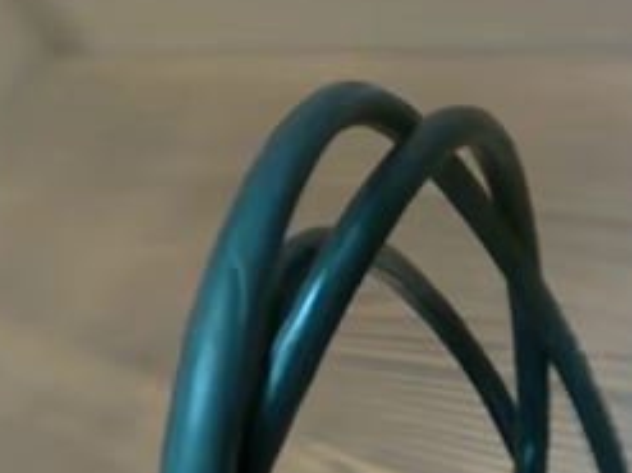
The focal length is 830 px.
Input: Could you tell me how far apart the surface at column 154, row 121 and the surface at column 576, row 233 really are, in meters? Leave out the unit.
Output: 0.480
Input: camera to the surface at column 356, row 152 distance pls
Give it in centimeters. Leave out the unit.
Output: 71.4
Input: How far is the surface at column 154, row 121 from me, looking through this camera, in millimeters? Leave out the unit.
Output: 881
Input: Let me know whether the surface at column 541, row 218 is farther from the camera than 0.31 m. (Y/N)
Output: Y
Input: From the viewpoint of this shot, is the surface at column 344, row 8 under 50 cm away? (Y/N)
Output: N
